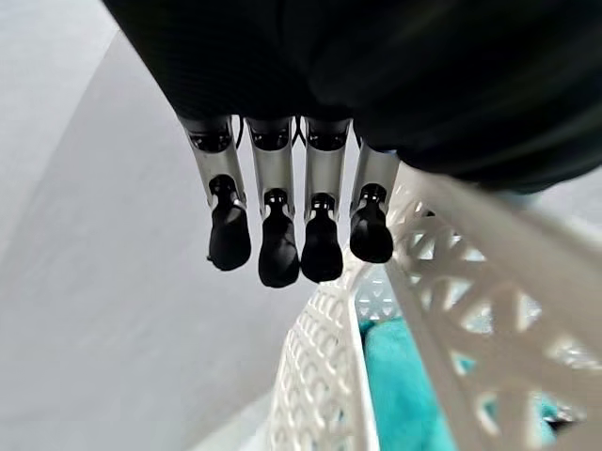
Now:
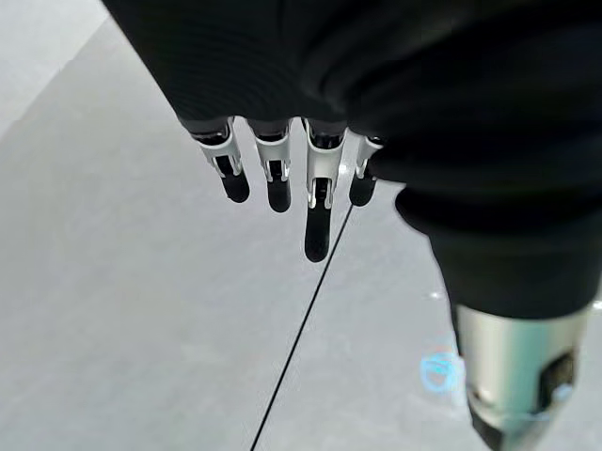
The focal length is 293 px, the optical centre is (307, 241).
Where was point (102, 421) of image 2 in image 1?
[240, 314]
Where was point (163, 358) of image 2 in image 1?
hidden
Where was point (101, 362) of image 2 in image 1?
[230, 275]
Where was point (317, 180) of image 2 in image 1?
on the gripper
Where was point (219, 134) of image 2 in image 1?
on the gripper
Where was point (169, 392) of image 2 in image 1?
[286, 294]
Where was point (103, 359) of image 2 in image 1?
[231, 273]
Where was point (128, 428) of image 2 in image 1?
[260, 318]
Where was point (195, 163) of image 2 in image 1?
hidden
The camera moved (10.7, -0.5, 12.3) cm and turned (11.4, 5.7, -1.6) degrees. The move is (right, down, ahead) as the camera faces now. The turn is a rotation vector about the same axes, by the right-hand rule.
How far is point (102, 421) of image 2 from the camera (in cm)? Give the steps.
Match in image 1: (240, 314)
Lens distortion: small
Corrected for the turn = (240, 314) rotated by (-11.4, -5.7, 1.6) degrees = (199, 381)
Parallax in x = 199 - 102 = 97 px
Pixels from centre = 199 - 307 = -108 px
Depth = (focal length * move right - pixels from centre * move ahead) / parallax = (293 * 10.7 - (-108) * 12.3) / 97 = (3135.1 - (-1328.4)) / 97 = 4463.5 / 97 = 46.0 cm
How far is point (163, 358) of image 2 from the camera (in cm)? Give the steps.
Match in image 1: hidden, so can't triangulate
Depth ≈ 49.8 cm
